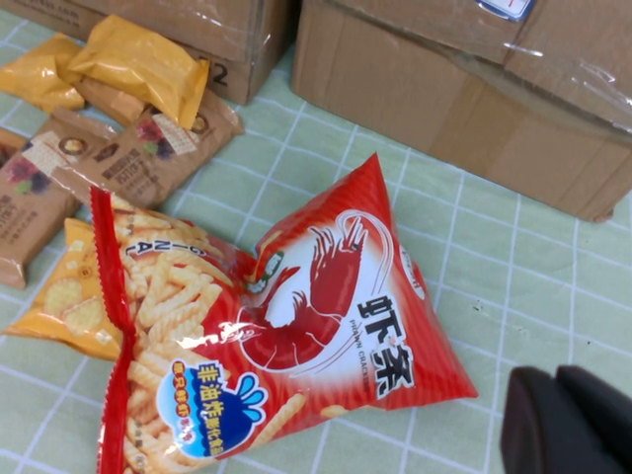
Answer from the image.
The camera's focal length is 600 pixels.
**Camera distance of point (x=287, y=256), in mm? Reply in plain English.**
Point (x=287, y=256) is at a depth of 336 millimetres.

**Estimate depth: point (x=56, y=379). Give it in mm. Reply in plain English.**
From the lens, point (x=56, y=379) is about 345 millimetres away.

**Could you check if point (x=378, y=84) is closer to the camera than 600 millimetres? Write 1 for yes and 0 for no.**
1

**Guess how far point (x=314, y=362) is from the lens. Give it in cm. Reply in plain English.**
Along the camera's viewing axis, point (x=314, y=362) is 30.8 centimetres out.

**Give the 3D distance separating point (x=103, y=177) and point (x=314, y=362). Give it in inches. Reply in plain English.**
The 3D distance between point (x=103, y=177) and point (x=314, y=362) comes to 7.8 inches.

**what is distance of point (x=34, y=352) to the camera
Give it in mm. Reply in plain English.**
Seen from the camera, point (x=34, y=352) lies at a depth of 351 millimetres.

